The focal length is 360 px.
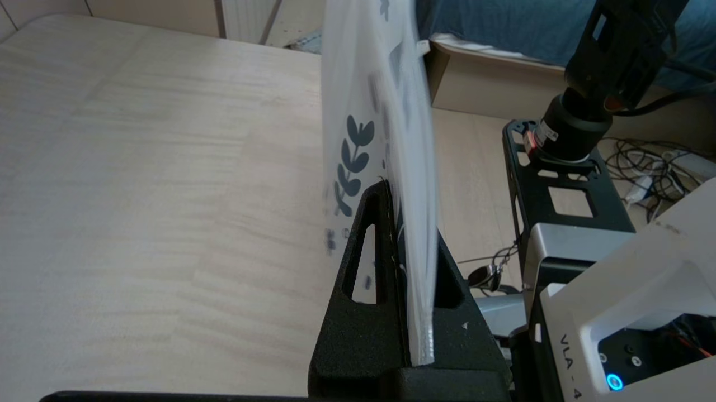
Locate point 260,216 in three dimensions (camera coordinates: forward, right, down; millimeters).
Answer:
(246, -65, 7)

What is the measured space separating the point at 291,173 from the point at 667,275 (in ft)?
0.979

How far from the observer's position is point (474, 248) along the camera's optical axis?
46.53 inches

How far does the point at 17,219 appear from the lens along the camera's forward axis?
8.59 inches

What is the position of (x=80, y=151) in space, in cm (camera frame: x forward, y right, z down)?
(25.6, -19.7, -3.9)

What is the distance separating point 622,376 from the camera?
39.6cm

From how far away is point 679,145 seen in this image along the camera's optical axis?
1.665m

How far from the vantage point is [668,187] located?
4.797 ft

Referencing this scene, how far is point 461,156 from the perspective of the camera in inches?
56.30

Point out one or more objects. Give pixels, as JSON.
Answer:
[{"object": "bag", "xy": [381, 83]}]

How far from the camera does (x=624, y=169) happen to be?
1.521 metres

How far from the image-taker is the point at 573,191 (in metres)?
0.538

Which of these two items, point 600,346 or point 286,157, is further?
point 600,346

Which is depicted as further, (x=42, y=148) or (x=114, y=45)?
(x=114, y=45)

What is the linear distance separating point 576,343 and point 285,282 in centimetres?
31.8

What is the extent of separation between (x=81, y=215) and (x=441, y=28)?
1274mm

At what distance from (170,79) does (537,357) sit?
0.484m
